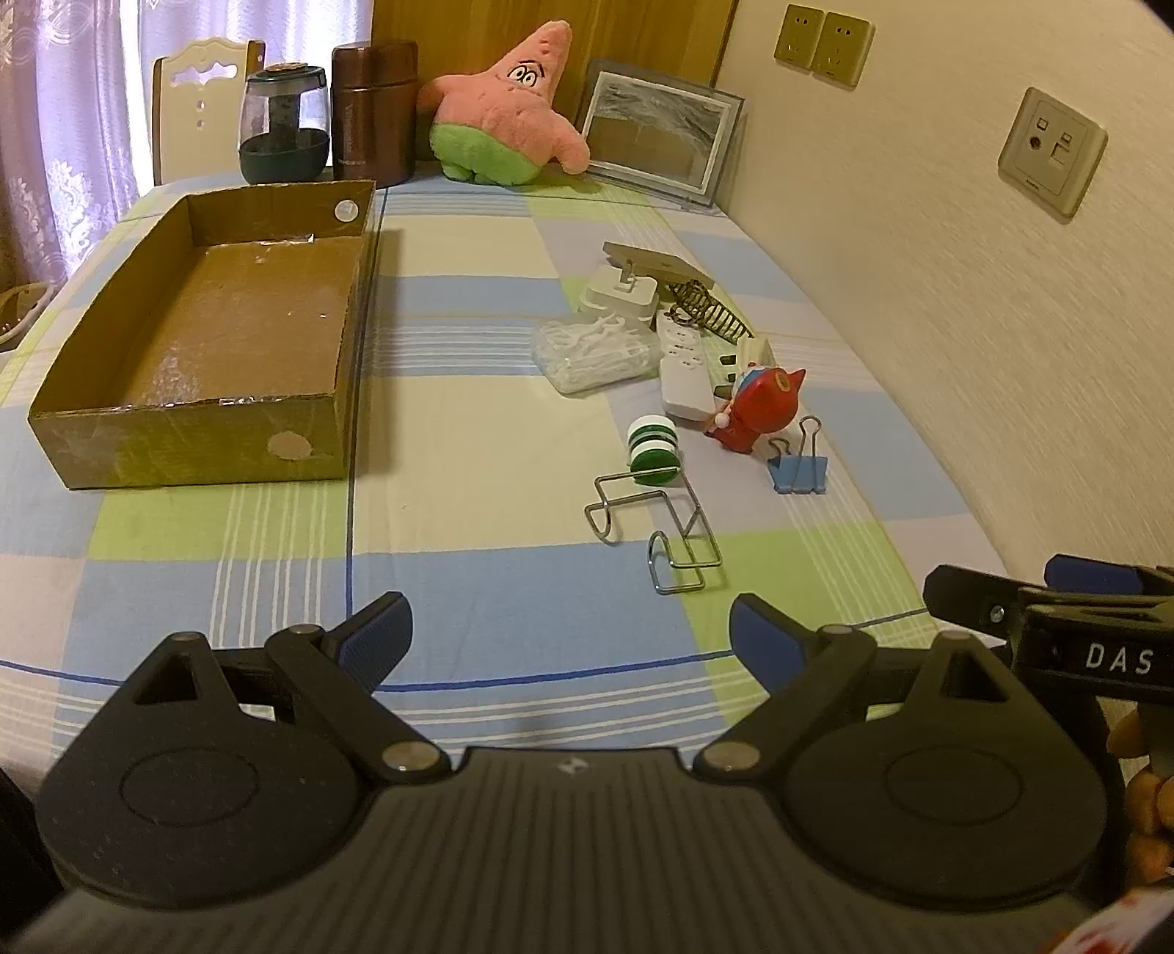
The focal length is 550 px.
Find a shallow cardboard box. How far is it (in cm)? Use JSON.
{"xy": [207, 354], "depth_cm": 34.8}
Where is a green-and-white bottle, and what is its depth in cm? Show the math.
Position in the image: (654, 448)
Endpoints: (652, 414), (655, 486)
Span in the image = sqrt((655 - 652)^2 + (486 - 414)^2) = 72 px
Actual span: about 4.4 cm
Depth = focal length * actual span / span in the image = 550 * 4.4 / 72 = 33.6 cm
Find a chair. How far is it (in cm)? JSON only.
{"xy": [199, 94], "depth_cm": 86.2}
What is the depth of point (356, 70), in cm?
48.5
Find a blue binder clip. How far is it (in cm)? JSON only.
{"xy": [797, 462], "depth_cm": 35.0}
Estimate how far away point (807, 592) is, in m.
0.298
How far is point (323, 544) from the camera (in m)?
0.271
